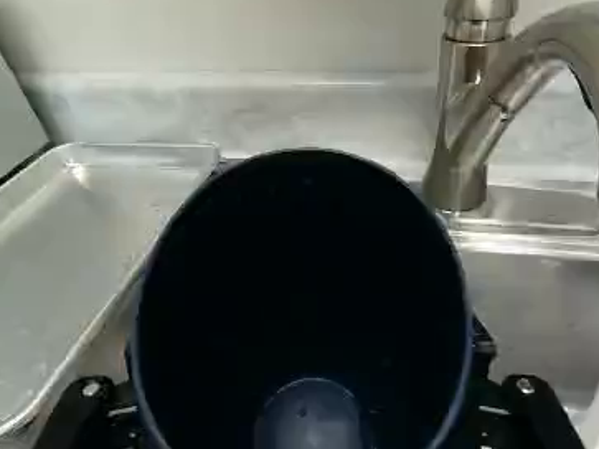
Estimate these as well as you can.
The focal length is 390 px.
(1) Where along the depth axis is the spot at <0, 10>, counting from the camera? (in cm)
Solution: 46.3 cm
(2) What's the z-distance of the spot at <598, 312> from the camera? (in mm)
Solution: 346 mm
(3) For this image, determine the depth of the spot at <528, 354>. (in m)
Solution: 0.396 m
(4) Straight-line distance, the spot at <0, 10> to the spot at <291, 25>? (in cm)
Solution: 36.1 cm
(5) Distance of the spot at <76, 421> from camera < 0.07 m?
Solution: Nope
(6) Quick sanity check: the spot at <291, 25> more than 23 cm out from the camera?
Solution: Yep
